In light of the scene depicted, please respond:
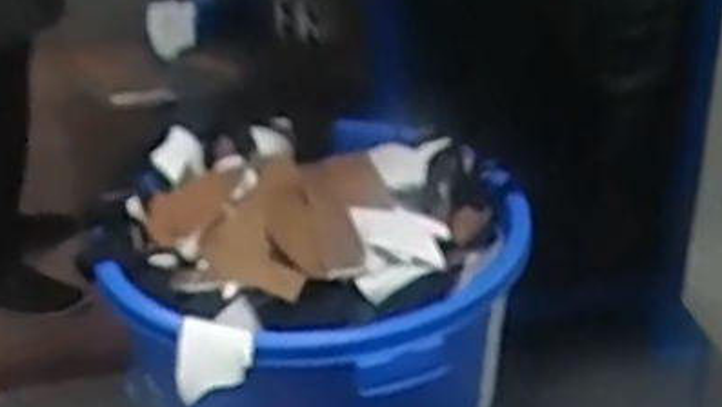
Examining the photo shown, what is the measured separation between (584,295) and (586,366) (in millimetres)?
137

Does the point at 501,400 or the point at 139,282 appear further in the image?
the point at 501,400

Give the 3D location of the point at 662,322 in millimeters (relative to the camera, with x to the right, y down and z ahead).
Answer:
(537, 212, 2086)

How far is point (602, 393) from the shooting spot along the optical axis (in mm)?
2137

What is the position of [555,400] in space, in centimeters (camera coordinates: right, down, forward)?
(35.6, 36.1, 216.0)

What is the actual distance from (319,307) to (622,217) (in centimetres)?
72.0

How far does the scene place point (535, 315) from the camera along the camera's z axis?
6.910ft

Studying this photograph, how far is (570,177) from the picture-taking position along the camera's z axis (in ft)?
6.52

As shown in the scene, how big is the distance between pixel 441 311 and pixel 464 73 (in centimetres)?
54.3

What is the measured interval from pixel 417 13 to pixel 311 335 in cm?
59.7

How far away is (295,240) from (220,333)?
0.29 meters

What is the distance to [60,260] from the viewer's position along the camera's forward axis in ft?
8.88

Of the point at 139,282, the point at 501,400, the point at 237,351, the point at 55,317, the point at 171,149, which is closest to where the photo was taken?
the point at 237,351

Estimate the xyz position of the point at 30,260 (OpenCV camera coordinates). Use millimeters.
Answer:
(-762, 131, 2798)

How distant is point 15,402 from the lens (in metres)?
2.32

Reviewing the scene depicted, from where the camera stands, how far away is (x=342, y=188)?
1687 mm

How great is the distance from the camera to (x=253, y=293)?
1491 mm

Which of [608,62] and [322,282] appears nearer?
[322,282]

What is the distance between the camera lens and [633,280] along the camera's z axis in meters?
2.08

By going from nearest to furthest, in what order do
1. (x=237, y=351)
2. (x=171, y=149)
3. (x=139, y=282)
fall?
(x=237, y=351) → (x=139, y=282) → (x=171, y=149)

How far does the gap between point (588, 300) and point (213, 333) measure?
90.8 cm

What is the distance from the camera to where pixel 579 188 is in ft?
6.55

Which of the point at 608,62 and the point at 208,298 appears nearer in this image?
the point at 208,298
